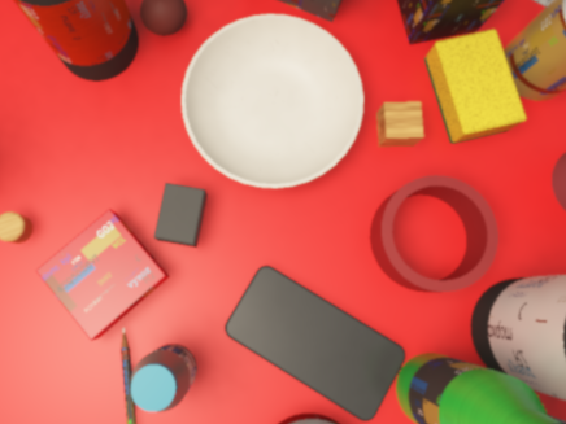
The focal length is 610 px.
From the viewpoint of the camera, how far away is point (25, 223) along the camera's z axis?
0.506 metres

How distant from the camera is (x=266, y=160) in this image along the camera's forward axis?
540 mm

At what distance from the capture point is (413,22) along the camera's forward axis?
1.793 ft

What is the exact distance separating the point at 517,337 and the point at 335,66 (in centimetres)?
26.4

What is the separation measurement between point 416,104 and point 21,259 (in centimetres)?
36.8

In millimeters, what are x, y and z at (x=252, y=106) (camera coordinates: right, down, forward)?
(-28, -96, 549)

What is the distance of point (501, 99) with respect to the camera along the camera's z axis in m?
0.527

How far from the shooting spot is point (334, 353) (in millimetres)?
521

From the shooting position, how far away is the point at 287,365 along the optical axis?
0.517 meters

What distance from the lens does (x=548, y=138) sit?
0.566 m

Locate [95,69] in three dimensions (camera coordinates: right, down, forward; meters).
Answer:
(-0.165, -0.125, 0.519)

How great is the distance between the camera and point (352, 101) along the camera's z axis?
0.532 m

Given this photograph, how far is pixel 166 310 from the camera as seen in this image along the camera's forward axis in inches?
20.67

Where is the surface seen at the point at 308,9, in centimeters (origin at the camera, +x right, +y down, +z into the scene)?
(2.4, -19.0, 56.2)
